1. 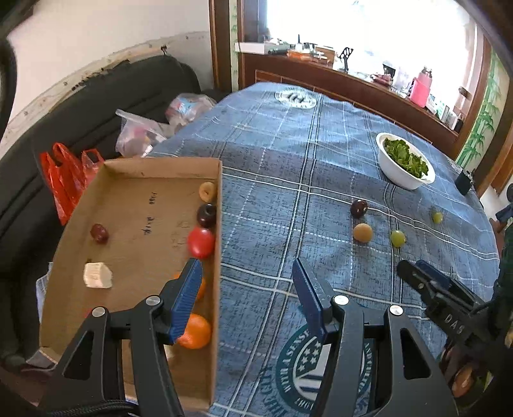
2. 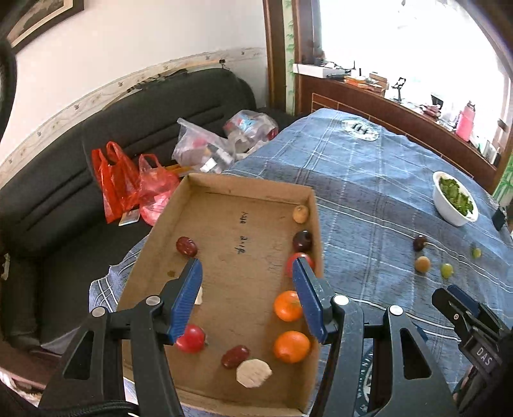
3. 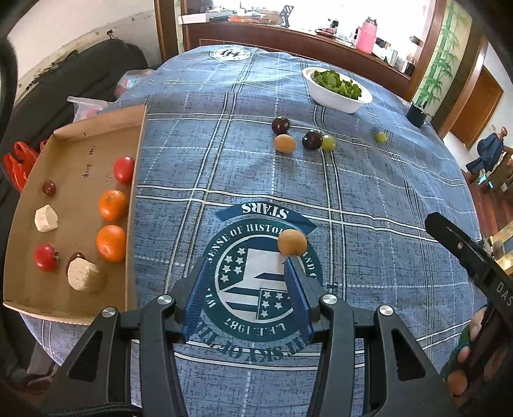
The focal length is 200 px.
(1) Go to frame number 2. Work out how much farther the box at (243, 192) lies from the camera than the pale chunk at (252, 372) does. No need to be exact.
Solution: 19 cm
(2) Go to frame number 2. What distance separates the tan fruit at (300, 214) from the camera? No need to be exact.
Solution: 28 cm
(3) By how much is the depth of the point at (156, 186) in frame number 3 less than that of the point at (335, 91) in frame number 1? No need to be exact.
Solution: 46 cm
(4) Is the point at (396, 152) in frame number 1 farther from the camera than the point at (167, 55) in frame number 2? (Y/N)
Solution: N
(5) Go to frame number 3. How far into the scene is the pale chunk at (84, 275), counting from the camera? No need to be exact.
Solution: 12 cm
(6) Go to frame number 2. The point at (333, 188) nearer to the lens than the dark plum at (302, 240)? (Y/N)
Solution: N
